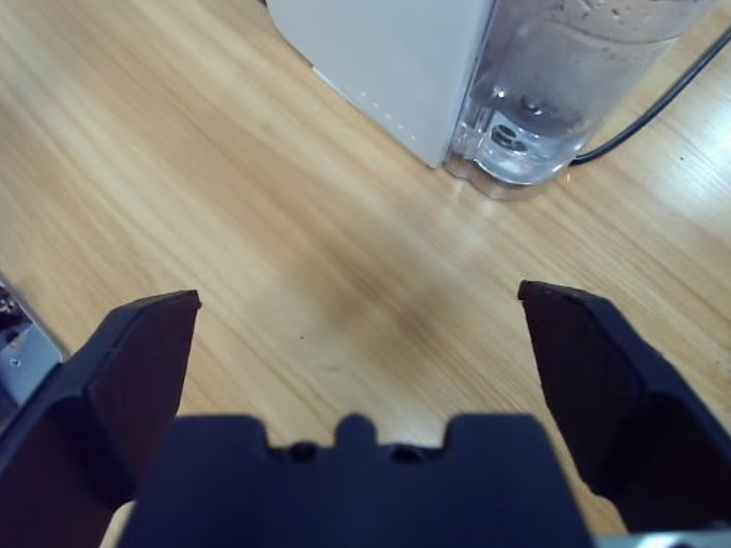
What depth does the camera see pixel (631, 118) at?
It's 334 millimeters away.
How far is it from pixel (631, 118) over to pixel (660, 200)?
67 millimeters or so.
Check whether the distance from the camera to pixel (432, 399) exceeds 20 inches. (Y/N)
N
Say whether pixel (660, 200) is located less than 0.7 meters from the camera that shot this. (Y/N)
Y
